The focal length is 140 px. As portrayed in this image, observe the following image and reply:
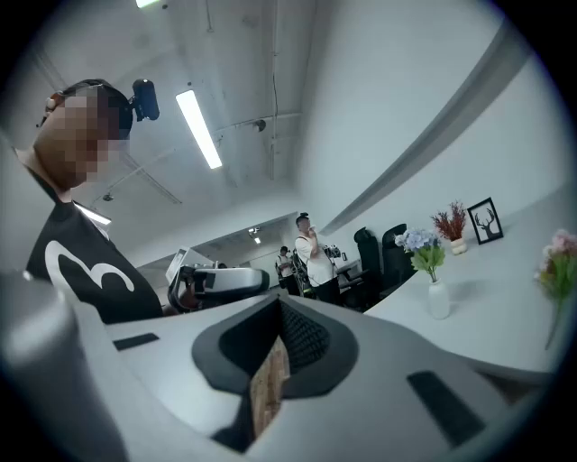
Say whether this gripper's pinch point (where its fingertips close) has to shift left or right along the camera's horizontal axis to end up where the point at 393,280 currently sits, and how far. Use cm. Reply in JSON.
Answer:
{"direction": "right", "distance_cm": 101.1}

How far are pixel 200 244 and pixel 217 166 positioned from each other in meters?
1.749

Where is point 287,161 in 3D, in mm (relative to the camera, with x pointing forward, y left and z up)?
(2890, -81, 1556)

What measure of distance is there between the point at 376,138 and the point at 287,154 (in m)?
2.091

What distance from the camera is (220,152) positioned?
211.9 centimetres

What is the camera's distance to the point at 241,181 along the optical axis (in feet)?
10.137

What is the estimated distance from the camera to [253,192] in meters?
3.179

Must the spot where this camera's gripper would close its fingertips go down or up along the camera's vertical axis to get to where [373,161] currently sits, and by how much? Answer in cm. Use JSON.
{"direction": "up", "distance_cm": 67.9}

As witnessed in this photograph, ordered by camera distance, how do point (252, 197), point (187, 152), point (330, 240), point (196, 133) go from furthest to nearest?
point (252, 197)
point (330, 240)
point (187, 152)
point (196, 133)

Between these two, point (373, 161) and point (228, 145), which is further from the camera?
point (228, 145)

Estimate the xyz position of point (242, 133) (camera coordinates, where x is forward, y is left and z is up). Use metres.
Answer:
(1.919, 0.668, 1.611)

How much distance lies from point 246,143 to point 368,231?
242.7 cm

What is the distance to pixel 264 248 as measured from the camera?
15.444 feet

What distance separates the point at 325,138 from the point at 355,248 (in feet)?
5.447

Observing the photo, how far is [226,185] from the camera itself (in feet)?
10.036

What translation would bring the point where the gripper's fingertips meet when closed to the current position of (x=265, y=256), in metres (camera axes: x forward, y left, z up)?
(4.508, 0.614, -0.840)

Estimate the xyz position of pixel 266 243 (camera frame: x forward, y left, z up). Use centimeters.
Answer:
(476.5, 60.6, -43.8)

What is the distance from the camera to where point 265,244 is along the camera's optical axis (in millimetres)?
4751

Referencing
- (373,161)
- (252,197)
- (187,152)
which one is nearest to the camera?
(373,161)

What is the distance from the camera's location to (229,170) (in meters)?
2.606

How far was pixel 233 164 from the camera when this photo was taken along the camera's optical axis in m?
2.516

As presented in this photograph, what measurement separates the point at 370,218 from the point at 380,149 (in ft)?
2.759

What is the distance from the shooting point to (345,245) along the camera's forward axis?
2242mm

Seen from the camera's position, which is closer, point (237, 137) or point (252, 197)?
point (237, 137)

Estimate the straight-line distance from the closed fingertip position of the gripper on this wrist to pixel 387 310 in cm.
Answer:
61.5

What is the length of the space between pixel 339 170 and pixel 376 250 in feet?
3.453

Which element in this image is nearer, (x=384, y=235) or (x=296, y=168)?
(x=384, y=235)
